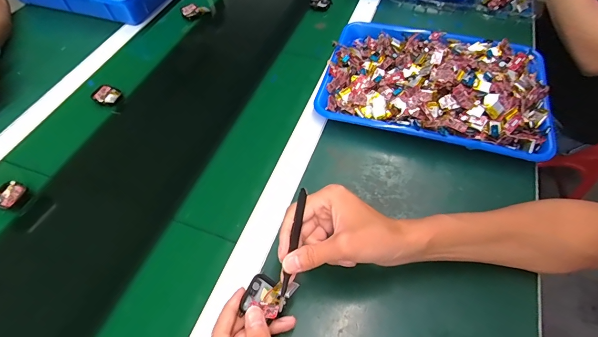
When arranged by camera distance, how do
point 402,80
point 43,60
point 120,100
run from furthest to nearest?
point 43,60
point 120,100
point 402,80

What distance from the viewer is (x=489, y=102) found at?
0.456 m

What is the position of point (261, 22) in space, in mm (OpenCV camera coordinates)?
(-227, -873, 2049)

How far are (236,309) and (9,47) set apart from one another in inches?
29.28

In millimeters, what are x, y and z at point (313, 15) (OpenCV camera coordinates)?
(30, -313, 702)

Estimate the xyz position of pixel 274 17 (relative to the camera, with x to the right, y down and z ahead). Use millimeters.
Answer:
(-144, -880, 2000)

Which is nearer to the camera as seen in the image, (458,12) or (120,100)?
(120,100)

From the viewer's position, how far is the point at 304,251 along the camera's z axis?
0.330 m

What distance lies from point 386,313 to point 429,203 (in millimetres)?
154

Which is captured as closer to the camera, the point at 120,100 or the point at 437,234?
the point at 437,234

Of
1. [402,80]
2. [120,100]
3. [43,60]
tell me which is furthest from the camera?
[43,60]

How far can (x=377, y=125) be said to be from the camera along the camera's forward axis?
0.482 metres

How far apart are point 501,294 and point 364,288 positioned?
0.468 feet

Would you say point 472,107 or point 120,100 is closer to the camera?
point 472,107

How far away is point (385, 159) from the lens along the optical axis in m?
0.481

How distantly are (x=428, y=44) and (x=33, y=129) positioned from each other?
64.4 centimetres

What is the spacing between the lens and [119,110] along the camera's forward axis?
1.905 feet

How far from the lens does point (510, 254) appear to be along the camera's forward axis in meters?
0.356

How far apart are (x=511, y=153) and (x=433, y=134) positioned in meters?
0.102

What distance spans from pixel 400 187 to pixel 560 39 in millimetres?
451

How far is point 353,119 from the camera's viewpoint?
1.618 feet

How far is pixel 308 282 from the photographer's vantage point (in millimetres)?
392

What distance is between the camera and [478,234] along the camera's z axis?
13.50 inches
